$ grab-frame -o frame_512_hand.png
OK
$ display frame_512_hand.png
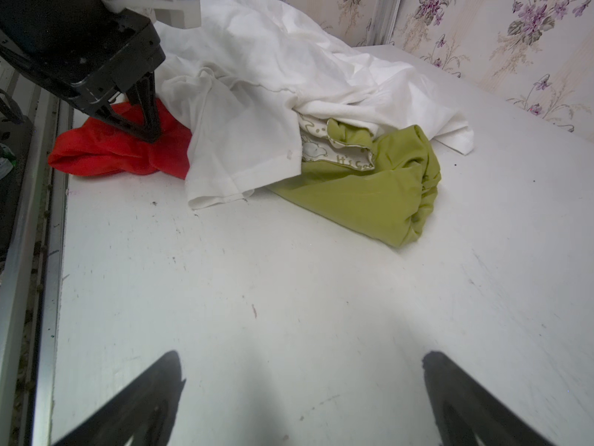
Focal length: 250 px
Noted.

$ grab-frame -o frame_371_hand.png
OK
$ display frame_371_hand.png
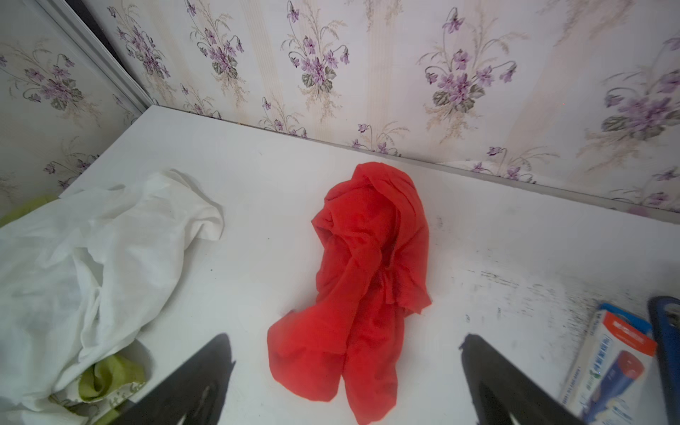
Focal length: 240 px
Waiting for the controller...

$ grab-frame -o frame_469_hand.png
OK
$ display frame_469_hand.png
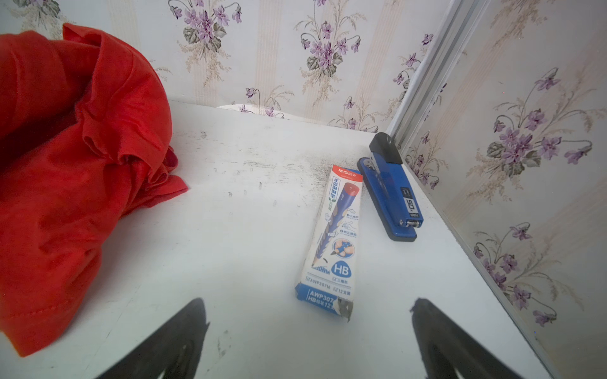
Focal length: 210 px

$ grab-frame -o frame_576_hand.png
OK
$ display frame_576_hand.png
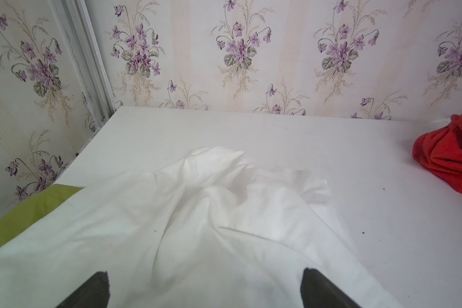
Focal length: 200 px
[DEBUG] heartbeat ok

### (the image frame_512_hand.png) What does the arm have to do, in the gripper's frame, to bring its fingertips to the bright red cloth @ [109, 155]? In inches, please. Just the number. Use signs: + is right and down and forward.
[-7.1, -1.3, 7.1]

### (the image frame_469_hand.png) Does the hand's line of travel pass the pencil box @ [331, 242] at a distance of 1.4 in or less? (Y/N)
N

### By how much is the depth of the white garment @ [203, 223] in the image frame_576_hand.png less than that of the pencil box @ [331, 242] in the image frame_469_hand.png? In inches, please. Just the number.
1.4

